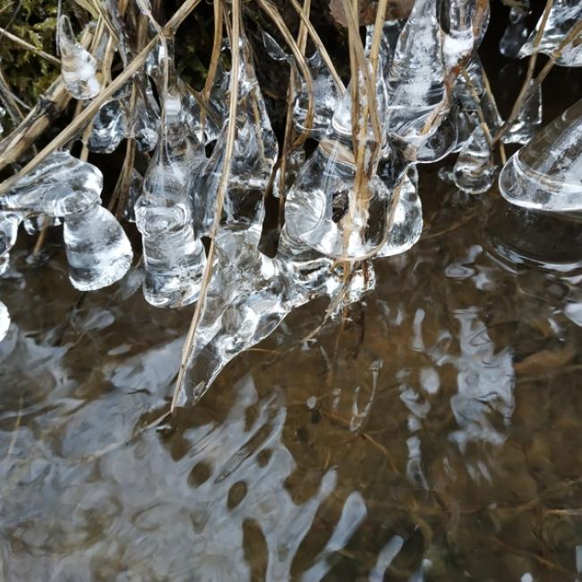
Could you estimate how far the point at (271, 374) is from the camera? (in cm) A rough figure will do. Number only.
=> 49
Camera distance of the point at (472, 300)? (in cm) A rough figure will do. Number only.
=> 51
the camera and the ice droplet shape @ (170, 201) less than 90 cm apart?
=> Yes
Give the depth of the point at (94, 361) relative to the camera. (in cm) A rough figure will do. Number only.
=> 50
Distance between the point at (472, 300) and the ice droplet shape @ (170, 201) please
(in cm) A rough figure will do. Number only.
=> 17
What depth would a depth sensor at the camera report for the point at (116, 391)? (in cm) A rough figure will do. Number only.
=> 49
